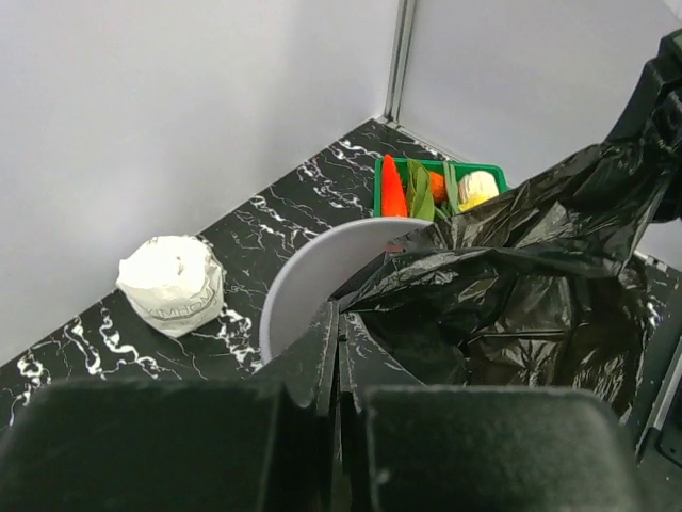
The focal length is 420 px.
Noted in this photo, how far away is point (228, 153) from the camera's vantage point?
2.327 ft

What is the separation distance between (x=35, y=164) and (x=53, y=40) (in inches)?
5.56

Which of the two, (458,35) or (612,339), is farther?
(458,35)

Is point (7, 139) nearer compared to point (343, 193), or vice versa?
point (7, 139)

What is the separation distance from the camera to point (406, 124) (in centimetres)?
103.0

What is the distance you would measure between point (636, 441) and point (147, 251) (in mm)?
738

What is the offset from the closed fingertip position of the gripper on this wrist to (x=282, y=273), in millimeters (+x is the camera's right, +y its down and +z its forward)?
(-53, -7, 234)

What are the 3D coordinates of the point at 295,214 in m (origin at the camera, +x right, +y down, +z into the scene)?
(-0.090, -0.086, 0.797)

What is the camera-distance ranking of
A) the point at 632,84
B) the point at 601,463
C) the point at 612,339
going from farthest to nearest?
the point at 632,84 > the point at 612,339 > the point at 601,463

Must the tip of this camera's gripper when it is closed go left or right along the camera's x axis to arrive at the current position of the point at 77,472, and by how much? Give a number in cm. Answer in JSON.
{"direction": "left", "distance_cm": 1.7}

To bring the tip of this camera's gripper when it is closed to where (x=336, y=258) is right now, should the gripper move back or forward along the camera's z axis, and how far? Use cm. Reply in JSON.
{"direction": "forward", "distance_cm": 28.8}

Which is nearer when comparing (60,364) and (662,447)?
(662,447)

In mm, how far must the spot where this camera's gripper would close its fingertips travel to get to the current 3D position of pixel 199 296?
484

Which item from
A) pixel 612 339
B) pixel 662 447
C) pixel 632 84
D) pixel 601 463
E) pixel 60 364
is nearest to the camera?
pixel 601 463

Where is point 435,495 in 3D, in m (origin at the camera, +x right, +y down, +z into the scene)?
(0.006, 0.016, 0.029)

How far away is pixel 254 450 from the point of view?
34 millimetres

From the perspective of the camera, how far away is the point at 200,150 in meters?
0.659

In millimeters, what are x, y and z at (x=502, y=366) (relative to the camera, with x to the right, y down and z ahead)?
(74, 49, 191)

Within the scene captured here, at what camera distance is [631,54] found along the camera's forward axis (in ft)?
2.146

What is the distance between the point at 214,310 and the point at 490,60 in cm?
69.6

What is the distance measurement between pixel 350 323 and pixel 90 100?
51.8 centimetres

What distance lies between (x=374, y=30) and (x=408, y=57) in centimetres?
12.3

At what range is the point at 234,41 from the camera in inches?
23.50

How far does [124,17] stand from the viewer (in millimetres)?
468

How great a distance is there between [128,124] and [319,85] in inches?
14.95

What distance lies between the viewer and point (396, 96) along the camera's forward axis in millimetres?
994

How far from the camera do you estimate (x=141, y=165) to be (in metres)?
0.592
